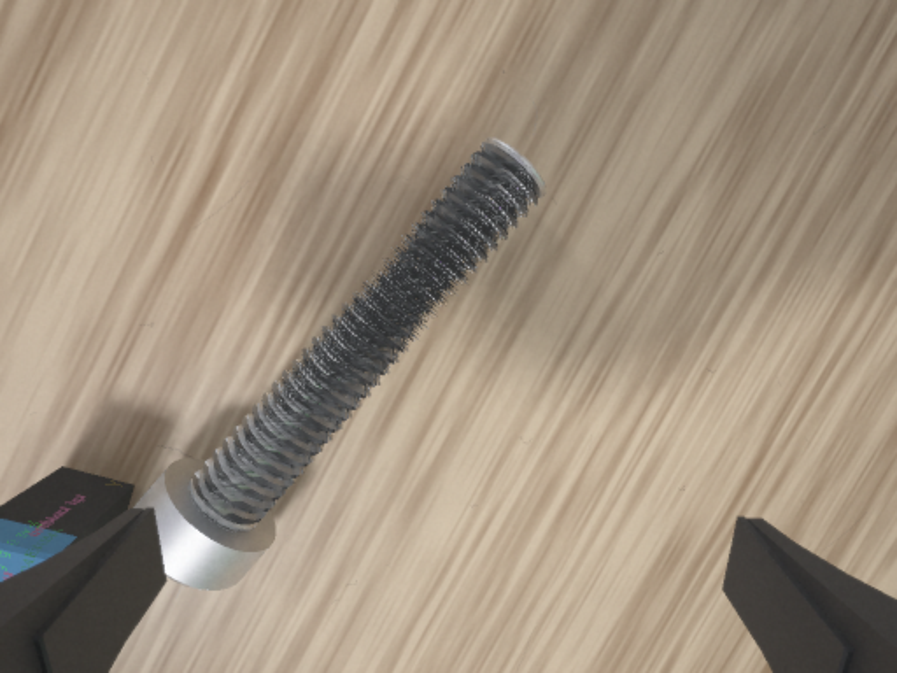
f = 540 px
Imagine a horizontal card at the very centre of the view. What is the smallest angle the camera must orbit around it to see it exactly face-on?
~10 deg.
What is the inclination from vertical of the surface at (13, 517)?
~0 deg.
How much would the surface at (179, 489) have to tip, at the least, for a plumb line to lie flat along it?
~1 deg.
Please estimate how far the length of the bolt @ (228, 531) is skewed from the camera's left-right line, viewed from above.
~48 deg.
